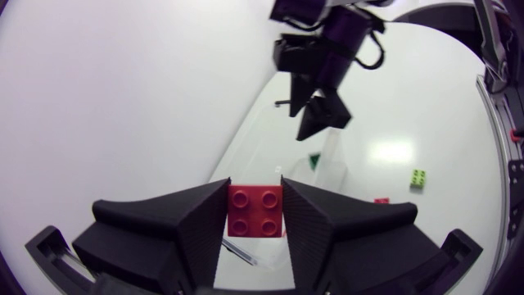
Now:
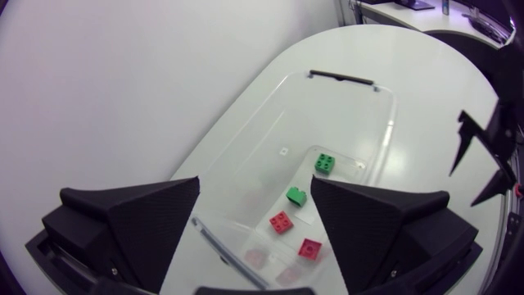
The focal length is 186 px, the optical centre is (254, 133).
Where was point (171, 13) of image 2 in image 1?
[164, 74]
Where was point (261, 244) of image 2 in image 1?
[270, 246]
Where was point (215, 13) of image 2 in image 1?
[200, 65]
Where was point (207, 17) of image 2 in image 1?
[194, 70]
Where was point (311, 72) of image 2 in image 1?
[276, 103]
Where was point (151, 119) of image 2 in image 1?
[167, 163]
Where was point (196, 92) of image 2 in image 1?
[199, 135]
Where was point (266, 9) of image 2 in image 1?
[244, 48]
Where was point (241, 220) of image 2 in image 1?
hidden
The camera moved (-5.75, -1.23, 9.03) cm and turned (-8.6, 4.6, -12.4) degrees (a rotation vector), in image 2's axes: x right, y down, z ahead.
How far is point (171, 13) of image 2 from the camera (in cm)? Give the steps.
Same point in image 1: (164, 74)
Lens distortion: too large to triangulate
Estimated depth ≈ 38.1 cm
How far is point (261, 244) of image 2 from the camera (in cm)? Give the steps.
Same point in image 1: (270, 246)
Lens distortion: too large to triangulate
Estimated depth ≈ 30.4 cm
